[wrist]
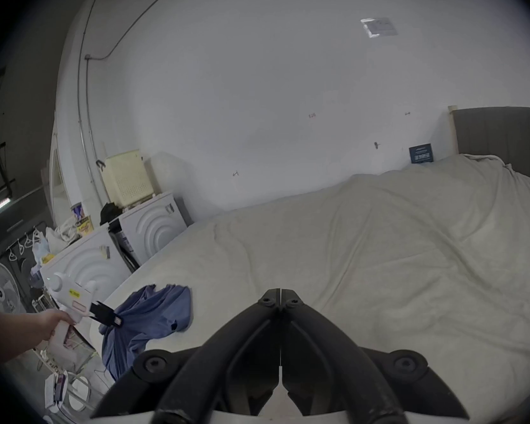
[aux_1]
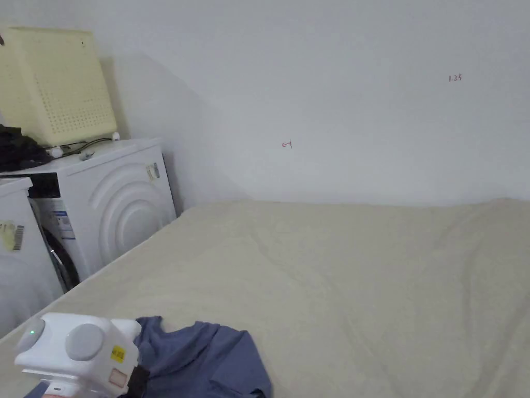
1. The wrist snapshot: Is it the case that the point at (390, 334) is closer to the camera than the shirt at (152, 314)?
Yep.
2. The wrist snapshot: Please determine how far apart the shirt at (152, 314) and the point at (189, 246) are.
48.9 cm.
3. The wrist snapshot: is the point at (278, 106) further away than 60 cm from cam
Yep.
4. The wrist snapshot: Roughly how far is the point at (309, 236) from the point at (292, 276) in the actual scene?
18.4 cm.
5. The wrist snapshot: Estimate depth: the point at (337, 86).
85.4 cm.
